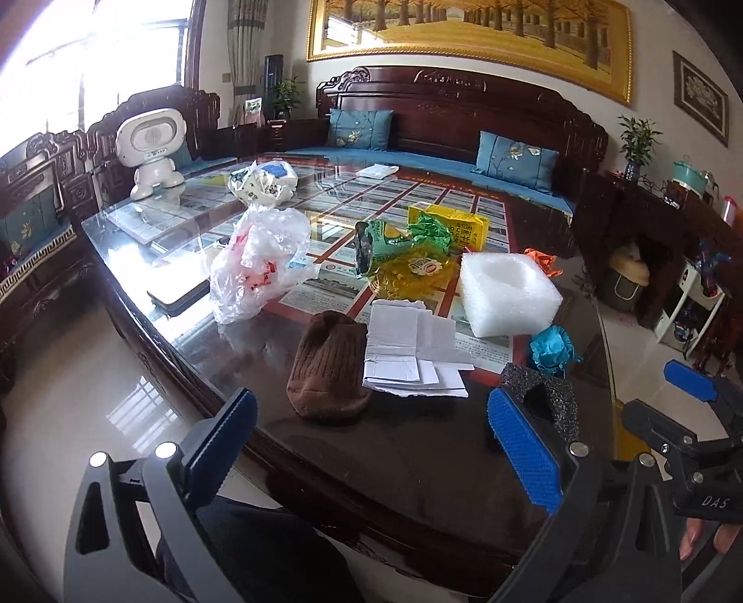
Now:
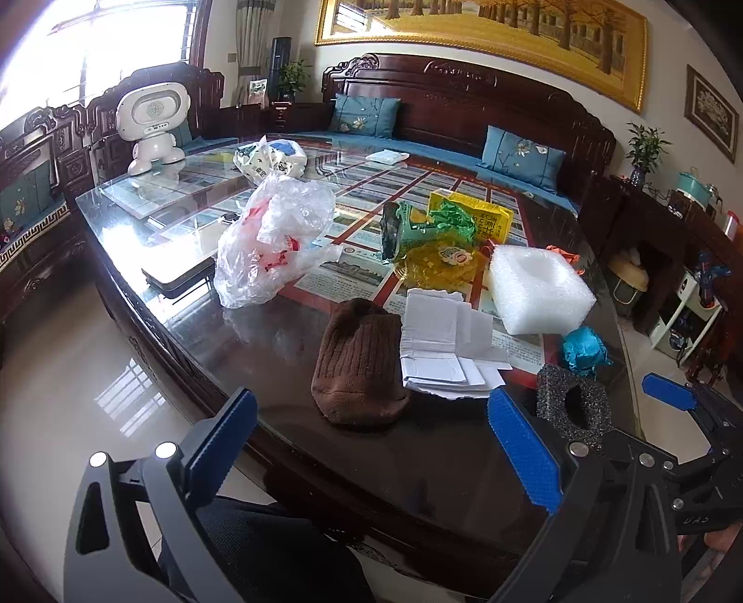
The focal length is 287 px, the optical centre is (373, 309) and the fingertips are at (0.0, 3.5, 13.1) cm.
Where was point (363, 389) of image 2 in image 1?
[327, 388]
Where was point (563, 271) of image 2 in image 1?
[531, 273]
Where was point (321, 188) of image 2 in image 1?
[296, 215]
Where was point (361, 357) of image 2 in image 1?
[328, 361]
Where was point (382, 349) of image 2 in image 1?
[348, 354]
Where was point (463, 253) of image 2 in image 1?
[433, 263]
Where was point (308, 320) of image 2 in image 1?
[292, 332]
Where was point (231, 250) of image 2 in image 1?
[222, 273]
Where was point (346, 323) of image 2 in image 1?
[318, 333]
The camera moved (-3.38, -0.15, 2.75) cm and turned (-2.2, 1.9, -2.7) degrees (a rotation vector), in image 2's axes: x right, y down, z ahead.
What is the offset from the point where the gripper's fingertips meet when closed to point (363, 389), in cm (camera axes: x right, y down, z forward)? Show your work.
Match in image 1: (327, 388)
Lens distortion: small
Corrected for the turn = (327, 388) rotated by (2.2, -1.9, 2.7) degrees = (314, 374)
Disparity in x = 314 - 363 = -49 px
Pixels from centre = 314 - 373 = -59 px
Depth = (focal length * move right - pixels from centre * move ahead) / disparity = (287 * (-3.38) - (-59) * 2.75) / (-49) = (-970.06 - (-162.25)) / (-49) = -807.81 / (-49) = 16.5 cm
Right of the camera = (x - centre x) * depth / focal length = (363 - 373) * 16.5 / 287 = -0.6 cm
Down from the camera = (y - centre y) * depth / focal length = (389 - 309) * 16.5 / 287 = 4.6 cm
Offset = (right, down, depth) - fingertips = (-0.6, 4.6, 16.5) - (0.0, 3.5, 13.1) = (-0.6, 1.1, 3.4) cm
Is that point where the fingertips would close? no
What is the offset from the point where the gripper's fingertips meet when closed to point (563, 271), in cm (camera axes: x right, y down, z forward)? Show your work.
Match in image 1: (531, 273)
Lens distortion: too large to triangulate
Estimated depth: about 24.0 cm
Right of the camera: about 19.2 cm
Down from the camera: about -3.9 cm
Offset = (right, down, depth) - fingertips = (19.2, -3.9, 24.0) - (0.0, 3.5, 13.1) = (19.2, -7.4, 10.9) cm
Is that point where the fingertips would close? no
